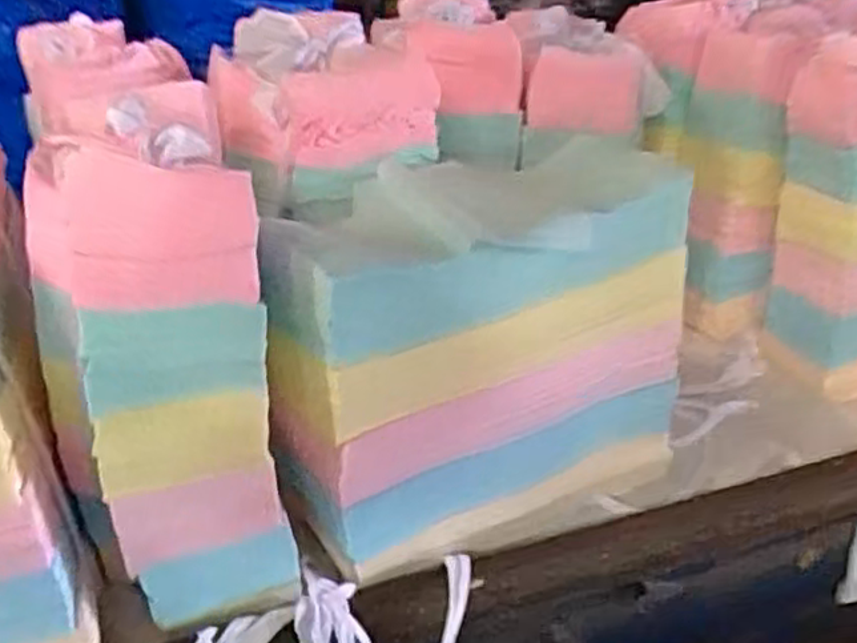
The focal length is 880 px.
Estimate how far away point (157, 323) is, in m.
0.546
